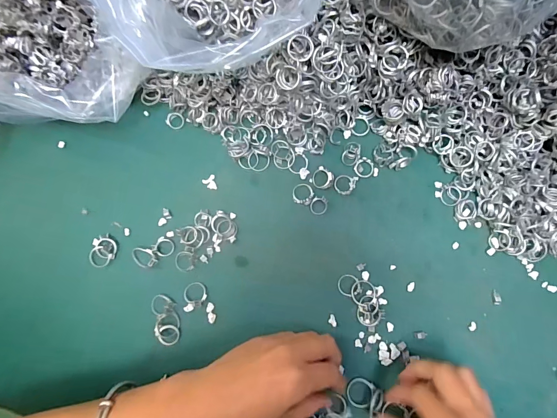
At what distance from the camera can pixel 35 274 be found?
358 mm

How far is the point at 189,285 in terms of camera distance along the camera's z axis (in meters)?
0.337

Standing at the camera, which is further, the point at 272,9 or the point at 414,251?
the point at 414,251

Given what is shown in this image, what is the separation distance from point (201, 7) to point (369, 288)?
0.298m

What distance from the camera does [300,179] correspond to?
0.352m

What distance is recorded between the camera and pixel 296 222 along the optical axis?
1.134ft

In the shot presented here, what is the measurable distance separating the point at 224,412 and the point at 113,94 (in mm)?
282

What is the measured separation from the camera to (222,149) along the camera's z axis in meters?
0.363

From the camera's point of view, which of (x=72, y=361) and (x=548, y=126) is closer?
(x=548, y=126)

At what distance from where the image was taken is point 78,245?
352 mm

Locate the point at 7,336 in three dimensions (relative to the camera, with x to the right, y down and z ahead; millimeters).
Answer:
(-256, 121, 351)

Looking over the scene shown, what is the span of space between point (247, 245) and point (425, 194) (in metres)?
0.190

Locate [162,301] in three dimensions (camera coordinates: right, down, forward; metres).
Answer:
(-0.109, 0.086, 0.336)

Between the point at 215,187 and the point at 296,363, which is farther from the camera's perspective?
the point at 215,187

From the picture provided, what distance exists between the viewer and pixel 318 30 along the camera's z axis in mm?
298

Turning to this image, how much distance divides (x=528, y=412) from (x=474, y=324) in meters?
0.085

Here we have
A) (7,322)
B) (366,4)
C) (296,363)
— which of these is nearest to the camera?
(296,363)

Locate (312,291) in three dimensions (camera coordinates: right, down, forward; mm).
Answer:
(34, 80, 335)

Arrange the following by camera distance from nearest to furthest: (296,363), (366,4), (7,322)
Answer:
(296,363)
(366,4)
(7,322)

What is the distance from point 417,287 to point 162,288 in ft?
0.805

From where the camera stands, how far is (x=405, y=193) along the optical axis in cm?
34.7

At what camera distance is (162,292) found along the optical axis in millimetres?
337

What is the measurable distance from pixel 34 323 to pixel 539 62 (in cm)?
53.5
